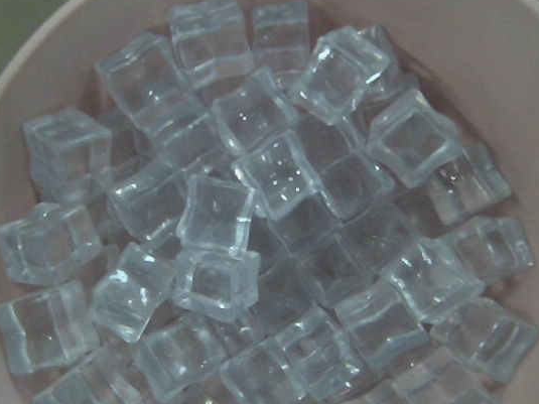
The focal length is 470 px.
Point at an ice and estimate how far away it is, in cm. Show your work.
Position in the image: (481, 332)
Opposite edges: (464, 363), (502, 308)
Size in pixels = √((502 − 464)² + (363 − 308)²) = 67 px
True size ≈ 2.3 cm
Depth = focal length × true size / size in pixels = 470 × 2.3 / 67 = 16.1 cm
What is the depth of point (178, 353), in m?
0.156
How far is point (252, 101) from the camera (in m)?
0.163
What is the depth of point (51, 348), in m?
0.145
